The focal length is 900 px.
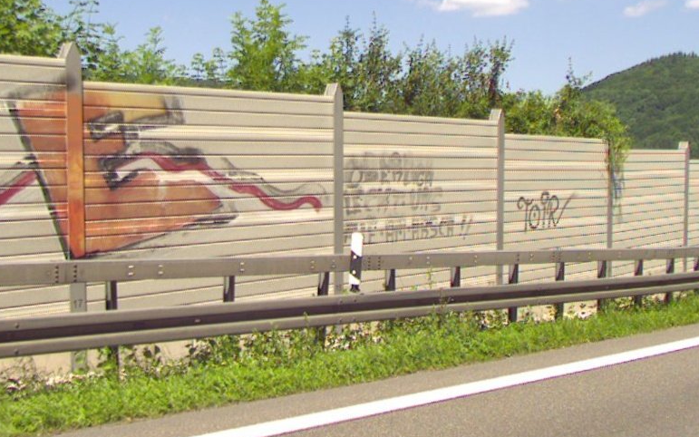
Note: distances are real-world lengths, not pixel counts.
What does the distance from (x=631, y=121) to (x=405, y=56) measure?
462cm

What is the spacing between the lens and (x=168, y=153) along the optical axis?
32.7 ft

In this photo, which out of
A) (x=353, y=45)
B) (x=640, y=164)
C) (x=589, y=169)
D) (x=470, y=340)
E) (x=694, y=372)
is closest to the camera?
(x=694, y=372)

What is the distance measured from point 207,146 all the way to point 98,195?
61.2 inches

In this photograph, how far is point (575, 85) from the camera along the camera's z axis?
735 inches

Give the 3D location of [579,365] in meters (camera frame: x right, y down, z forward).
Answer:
(2.45, 1.53, 10.08)

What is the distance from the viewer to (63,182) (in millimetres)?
8984

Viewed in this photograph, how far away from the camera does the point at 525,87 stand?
2042 centimetres

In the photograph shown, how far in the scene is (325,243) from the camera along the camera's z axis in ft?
39.1

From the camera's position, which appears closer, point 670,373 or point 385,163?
point 670,373

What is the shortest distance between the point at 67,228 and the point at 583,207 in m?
10.9

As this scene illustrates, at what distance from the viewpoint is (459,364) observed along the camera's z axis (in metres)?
9.98

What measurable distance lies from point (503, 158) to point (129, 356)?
324 inches

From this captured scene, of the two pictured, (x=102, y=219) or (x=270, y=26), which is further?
(x=270, y=26)

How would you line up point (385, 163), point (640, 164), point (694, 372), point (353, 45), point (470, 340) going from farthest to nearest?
point (640, 164) → point (353, 45) → point (385, 163) → point (470, 340) → point (694, 372)

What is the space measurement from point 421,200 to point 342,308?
401 centimetres

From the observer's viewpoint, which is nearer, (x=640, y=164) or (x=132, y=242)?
(x=132, y=242)

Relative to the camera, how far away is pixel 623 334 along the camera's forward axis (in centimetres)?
1307

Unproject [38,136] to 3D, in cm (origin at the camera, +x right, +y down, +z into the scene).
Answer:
(-314, -80, 876)

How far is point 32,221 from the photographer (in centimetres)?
876

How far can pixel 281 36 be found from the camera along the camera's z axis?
15.3 meters

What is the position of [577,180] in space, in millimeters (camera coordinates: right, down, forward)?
(4110, -667, 17068)

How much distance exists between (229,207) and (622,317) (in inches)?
246
